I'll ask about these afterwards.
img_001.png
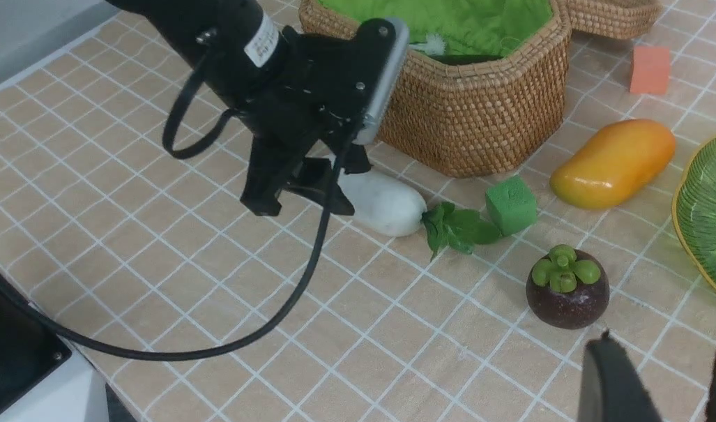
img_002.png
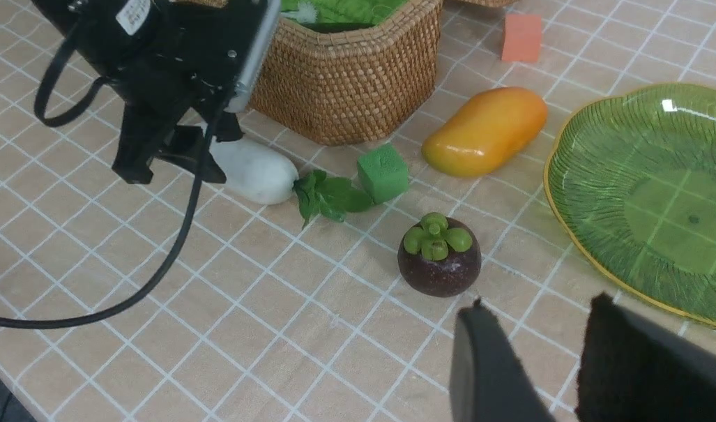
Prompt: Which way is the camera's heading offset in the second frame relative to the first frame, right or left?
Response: right

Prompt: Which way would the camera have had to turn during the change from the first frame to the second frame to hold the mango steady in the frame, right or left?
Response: left

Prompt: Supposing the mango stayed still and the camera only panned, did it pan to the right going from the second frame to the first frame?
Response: no

